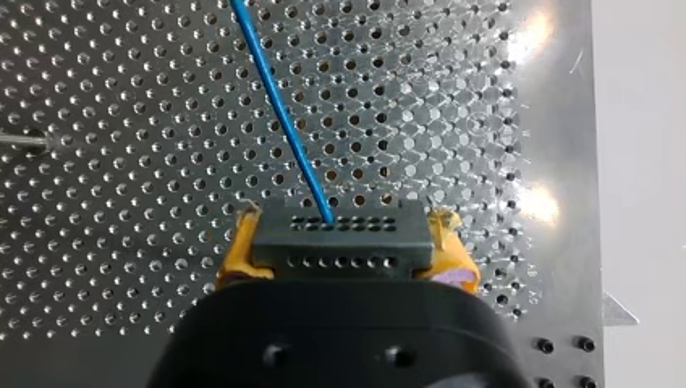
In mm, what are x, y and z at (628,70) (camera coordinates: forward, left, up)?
(360, -212, 96)

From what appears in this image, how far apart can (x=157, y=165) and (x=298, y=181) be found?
0.356ft

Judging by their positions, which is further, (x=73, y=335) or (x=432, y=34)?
(x=73, y=335)

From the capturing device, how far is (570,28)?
34.5 centimetres

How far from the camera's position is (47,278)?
38.2 cm

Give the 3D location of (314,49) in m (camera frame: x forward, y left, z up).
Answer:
(0.357, 0.020, 0.111)

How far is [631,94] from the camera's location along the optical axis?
1.185ft

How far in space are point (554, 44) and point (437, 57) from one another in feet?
0.269

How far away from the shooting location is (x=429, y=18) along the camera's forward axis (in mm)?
351

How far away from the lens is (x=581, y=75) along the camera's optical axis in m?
0.347

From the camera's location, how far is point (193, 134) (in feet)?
1.219

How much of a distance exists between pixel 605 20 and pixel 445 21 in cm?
12.0

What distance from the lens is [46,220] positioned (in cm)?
37.9

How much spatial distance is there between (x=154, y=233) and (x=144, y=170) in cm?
4.9

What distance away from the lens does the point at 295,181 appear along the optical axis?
364mm

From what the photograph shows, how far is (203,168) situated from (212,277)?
8.4 centimetres

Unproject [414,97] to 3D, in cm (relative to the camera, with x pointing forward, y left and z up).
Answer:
(35.5, -5.4, 7.5)

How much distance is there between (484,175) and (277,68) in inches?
6.76

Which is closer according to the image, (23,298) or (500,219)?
(500,219)

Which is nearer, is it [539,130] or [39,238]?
[539,130]

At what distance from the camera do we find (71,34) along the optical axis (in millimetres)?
367
